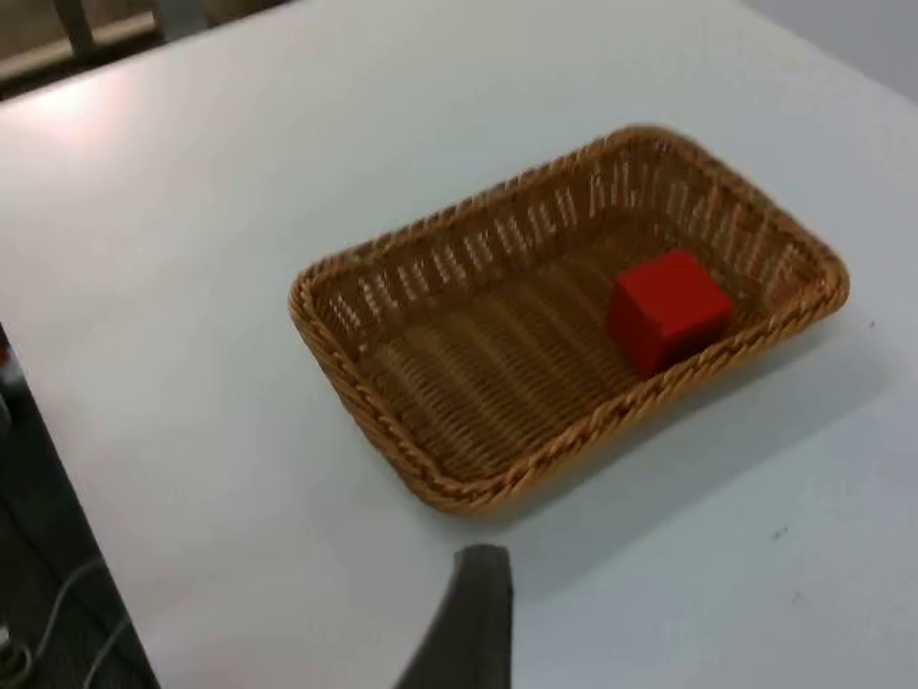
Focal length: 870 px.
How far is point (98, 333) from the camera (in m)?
0.572
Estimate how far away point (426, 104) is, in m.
0.724
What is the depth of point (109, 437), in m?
0.520
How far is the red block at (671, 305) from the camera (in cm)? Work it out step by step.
True size: about 6.8 cm
Opposite edges: (613, 338), (714, 281)
Apparent size = sqrt((714 - 613)^2 + (338 - 281)^2) = 116 px
Depth = focal length * true size / apparent size = 870 * 6.8 / 116 = 51.0 cm
